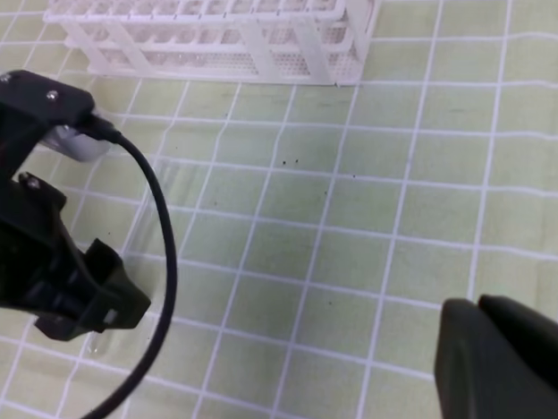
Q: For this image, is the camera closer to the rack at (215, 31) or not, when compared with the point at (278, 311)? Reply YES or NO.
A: NO
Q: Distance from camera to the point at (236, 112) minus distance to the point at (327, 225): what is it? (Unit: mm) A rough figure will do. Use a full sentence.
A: The front-to-back separation from the point at (327, 225) back to the point at (236, 112) is 64 mm.
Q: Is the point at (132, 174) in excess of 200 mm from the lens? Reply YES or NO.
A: YES
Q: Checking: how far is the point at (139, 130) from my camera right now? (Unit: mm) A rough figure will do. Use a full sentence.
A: The camera depth at the point at (139, 130) is 441 mm.
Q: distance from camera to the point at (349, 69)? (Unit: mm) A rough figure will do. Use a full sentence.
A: The point at (349, 69) appears at a camera distance of 396 mm.
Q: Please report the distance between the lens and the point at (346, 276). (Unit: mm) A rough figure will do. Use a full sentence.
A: The distance between the lens and the point at (346, 276) is 338 mm.
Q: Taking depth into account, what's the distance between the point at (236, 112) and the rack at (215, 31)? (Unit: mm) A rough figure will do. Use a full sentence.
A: The straight-line distance between the point at (236, 112) and the rack at (215, 31) is 60 mm.
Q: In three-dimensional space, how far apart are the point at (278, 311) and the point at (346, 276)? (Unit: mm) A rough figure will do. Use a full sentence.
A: The real-world distance between the point at (278, 311) and the point at (346, 276) is approximately 48 mm.
